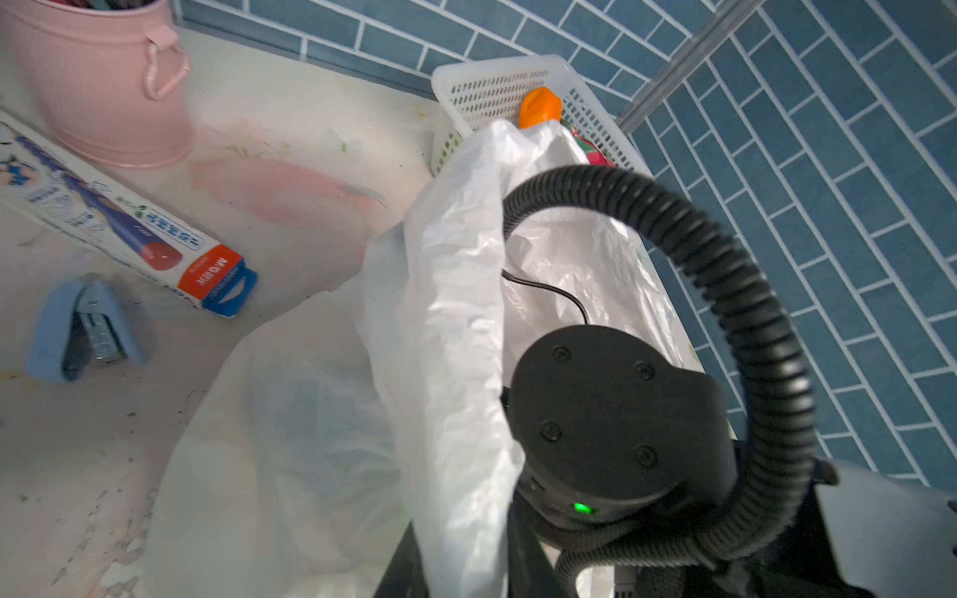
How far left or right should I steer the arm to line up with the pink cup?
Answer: left: 229 mm
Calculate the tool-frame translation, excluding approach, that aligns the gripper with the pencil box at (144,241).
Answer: left: 240 mm, then up: 25 mm
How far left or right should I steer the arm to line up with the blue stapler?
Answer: left: 254 mm
